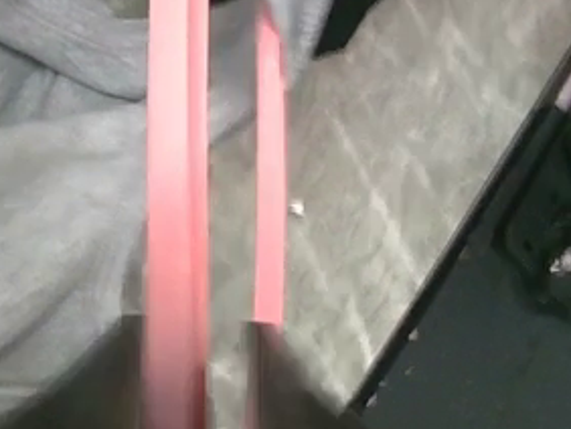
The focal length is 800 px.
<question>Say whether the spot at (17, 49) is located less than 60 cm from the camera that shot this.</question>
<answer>Yes.</answer>
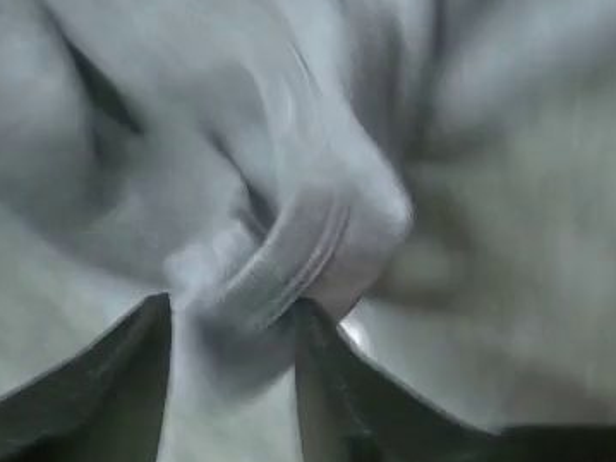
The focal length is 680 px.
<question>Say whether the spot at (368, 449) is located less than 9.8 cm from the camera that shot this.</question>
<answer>Yes.</answer>
